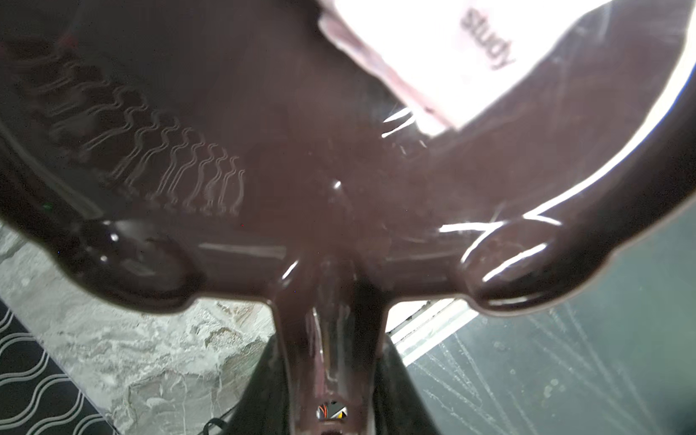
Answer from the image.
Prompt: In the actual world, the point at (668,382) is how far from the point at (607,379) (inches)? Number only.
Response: 2.7

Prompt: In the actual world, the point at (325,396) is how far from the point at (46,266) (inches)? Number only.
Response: 19.9

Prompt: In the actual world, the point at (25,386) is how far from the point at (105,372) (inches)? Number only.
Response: 5.1

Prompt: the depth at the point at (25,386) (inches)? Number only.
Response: 16.1

